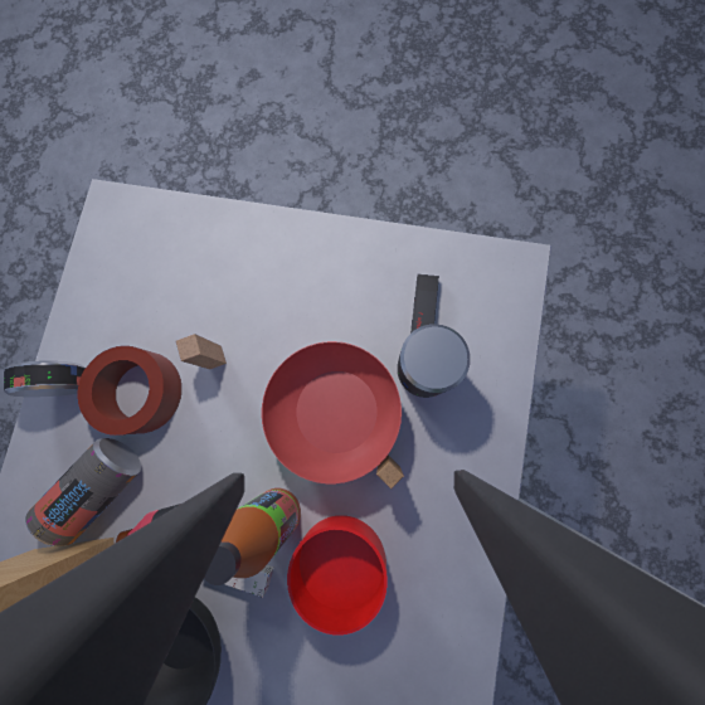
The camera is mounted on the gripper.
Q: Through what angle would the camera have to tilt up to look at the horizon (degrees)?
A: 80°.
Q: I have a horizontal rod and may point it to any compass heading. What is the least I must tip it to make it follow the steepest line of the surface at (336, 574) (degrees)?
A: 0°.
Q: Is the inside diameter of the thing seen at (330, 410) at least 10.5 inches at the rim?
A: No.
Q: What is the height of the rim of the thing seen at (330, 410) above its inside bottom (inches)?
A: 2.4 inches.
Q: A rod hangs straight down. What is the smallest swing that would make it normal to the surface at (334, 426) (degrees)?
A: 0°.
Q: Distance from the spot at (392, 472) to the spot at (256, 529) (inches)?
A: 5.9 inches.
